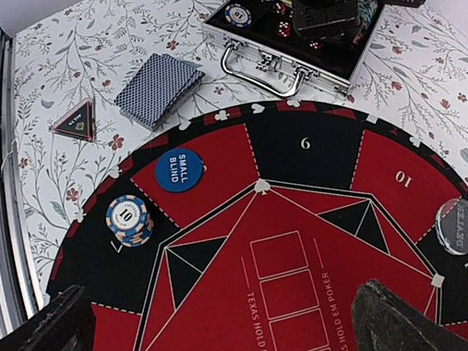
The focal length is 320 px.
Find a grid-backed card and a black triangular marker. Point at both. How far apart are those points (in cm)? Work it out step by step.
Grid-backed card: at (165, 80), depth: about 35.3 cm
Black triangular marker: at (77, 125), depth: about 35.3 cm
Gap across the image: about 12.1 cm
Depth gap = 35.3 - 35.3 = 0.0 cm
Distance = sqrt(gap across the image^2 + depth gap^2) = sqrt(12.1^2 + 0.0^2) = 12.1 cm
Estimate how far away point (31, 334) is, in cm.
6.0
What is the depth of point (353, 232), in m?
0.268
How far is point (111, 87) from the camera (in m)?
0.387
